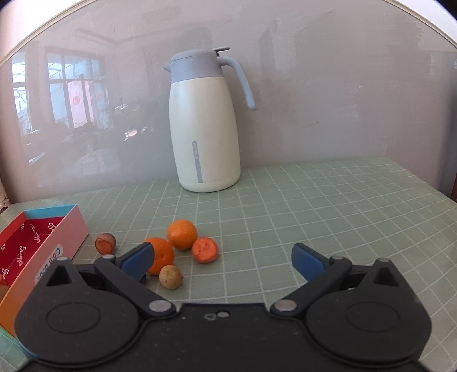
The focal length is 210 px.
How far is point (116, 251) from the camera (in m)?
0.268
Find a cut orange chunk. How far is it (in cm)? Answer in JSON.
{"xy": [204, 249], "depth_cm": 23.5}
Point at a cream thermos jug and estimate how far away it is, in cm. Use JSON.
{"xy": [204, 137], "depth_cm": 35.5}
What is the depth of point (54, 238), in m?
0.216
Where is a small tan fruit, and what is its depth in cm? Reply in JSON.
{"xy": [170, 277], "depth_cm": 19.4}
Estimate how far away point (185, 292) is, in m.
0.202
